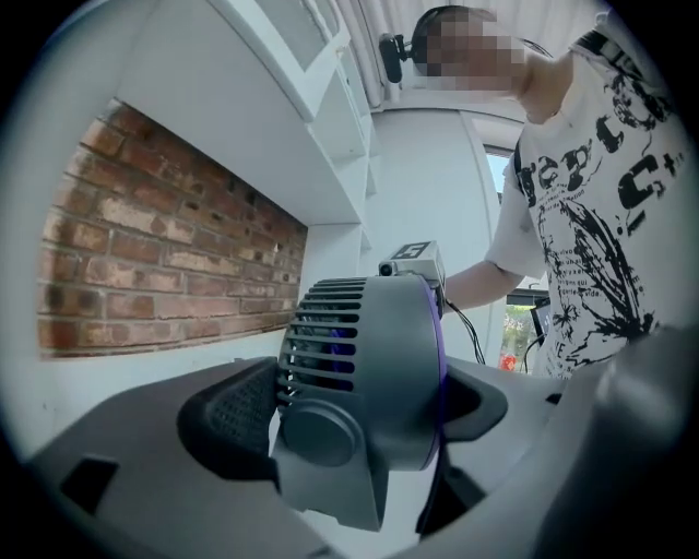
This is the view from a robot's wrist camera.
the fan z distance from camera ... 5.4 cm.
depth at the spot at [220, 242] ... 39.8 cm.
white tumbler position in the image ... Not found.
